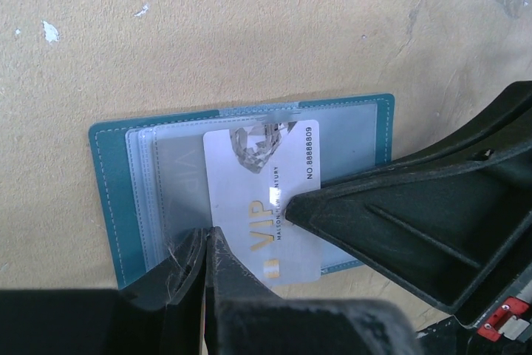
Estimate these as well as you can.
Q1. On which side, left or right, of the fingers is the silvery-white credit card at pixel <263, 162>?
A1. Right

Q2. Measured only along the gripper's pointing direction, how far away from the fingertips is the silvery-white credit card at pixel <263, 162>, in centimetres? A rough figure will do.
A2. Approx. 3 cm

